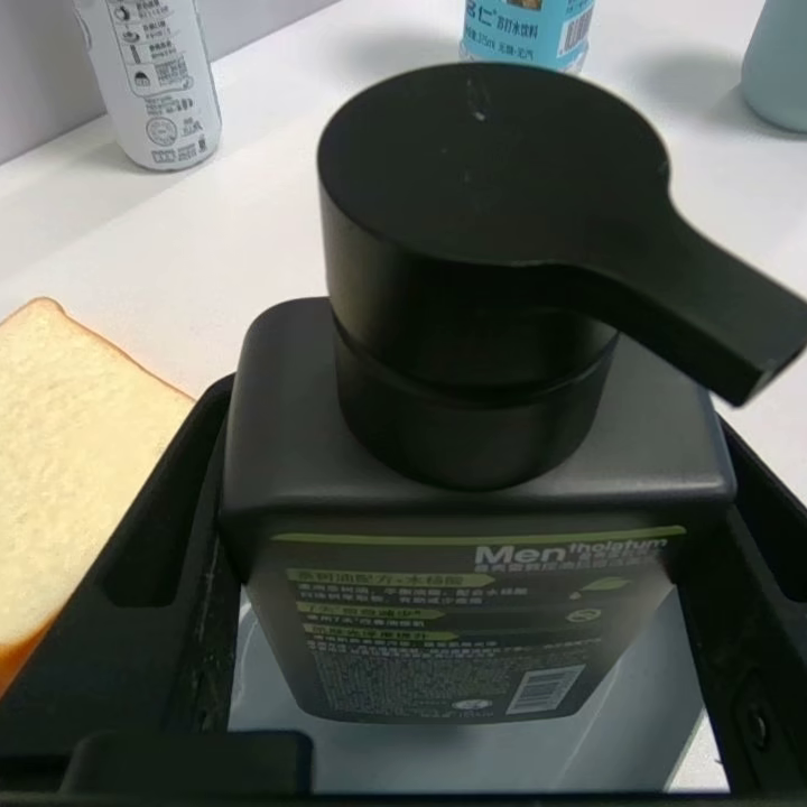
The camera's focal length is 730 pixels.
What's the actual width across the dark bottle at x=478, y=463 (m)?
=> 0.066 m
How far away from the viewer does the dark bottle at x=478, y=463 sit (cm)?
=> 8.2 cm
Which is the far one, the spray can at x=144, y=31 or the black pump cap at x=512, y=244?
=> The spray can
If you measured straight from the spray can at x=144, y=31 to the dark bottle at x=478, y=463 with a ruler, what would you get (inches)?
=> 10.9 in
